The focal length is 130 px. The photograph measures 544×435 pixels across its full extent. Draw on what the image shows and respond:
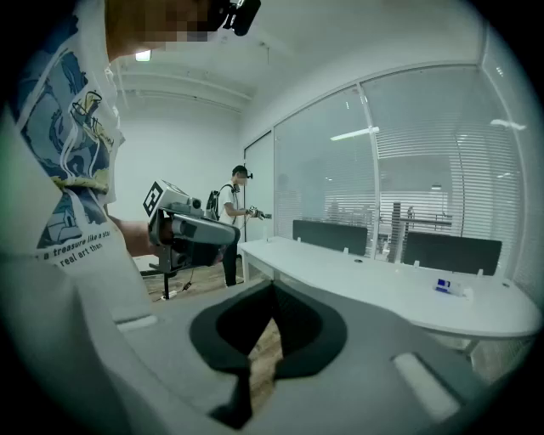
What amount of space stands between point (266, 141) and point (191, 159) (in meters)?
1.426

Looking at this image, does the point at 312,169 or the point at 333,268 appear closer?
the point at 333,268

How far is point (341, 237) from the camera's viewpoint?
1064mm

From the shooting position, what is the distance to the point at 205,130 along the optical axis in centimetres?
213.1

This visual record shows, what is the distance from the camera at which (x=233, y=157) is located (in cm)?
252.3

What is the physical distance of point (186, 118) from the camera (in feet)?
6.162

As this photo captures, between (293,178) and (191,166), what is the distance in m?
1.903

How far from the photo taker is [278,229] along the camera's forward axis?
173.7 cm

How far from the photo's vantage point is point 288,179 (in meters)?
1.558

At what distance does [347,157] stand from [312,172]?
39.1 cm

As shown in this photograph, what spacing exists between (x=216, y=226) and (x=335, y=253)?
113.0 cm

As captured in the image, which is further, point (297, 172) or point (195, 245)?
point (297, 172)

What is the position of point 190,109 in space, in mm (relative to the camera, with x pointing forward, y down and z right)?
(1887, -2181, -1661)

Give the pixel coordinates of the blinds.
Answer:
(442, 154)

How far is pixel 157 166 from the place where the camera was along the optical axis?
170.7 centimetres

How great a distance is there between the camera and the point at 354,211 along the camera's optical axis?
98.5 centimetres

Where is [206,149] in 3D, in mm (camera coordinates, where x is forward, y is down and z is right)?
(2191, -1302, -1302)

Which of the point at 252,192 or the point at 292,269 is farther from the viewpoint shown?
the point at 252,192
